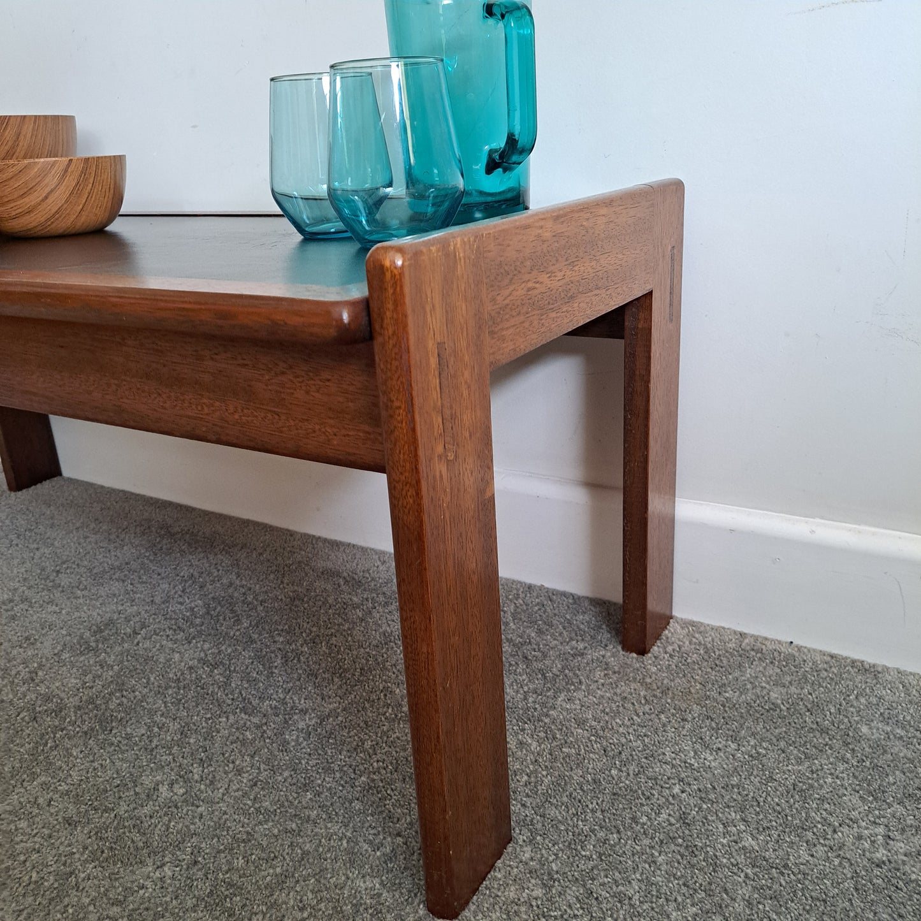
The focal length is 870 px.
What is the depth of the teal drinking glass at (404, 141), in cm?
64.7
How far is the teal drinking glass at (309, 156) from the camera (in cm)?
78.9
